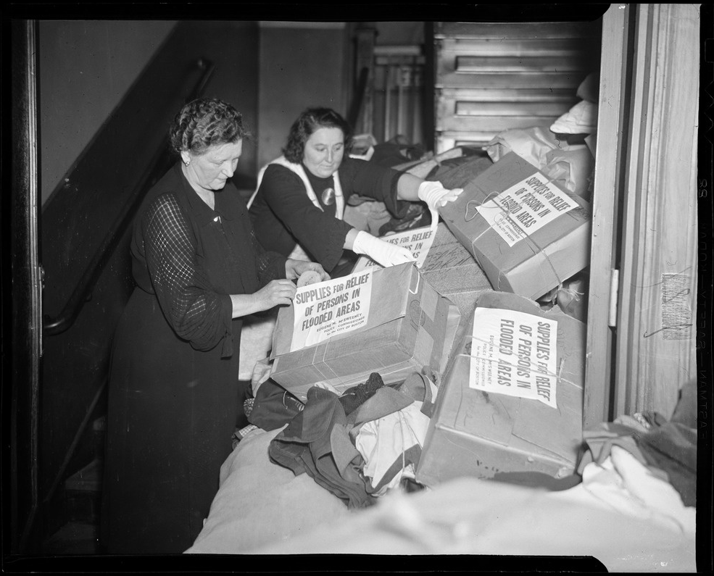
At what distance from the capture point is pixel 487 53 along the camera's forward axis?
333 centimetres

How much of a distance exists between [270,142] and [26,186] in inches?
139

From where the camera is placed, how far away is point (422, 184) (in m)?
2.32

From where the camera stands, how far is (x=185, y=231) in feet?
5.94

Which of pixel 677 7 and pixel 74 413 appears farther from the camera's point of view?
pixel 74 413

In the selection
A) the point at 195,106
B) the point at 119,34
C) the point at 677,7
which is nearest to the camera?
the point at 677,7

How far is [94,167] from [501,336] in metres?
1.70

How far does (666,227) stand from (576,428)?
548 millimetres

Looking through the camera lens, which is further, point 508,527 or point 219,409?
point 219,409

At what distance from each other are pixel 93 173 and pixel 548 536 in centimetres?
202

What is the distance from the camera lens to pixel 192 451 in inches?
79.4

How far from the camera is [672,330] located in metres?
1.60

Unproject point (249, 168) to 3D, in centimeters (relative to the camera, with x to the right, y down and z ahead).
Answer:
(-81, -90, 479)

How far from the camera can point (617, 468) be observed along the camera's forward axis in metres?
1.51

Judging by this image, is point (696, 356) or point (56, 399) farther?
point (56, 399)

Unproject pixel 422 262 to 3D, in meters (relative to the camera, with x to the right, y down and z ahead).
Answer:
(0.21, -0.08, 2.10)

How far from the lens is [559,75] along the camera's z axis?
3204mm

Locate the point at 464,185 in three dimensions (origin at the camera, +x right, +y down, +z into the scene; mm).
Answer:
(393, -377, 2330)

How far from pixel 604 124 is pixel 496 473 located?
0.93 m

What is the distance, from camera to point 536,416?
5.05 feet

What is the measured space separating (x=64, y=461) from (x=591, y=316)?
1.93m

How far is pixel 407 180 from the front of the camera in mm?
2398

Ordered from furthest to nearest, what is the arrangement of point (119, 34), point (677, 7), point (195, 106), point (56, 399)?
point (119, 34) → point (56, 399) → point (195, 106) → point (677, 7)
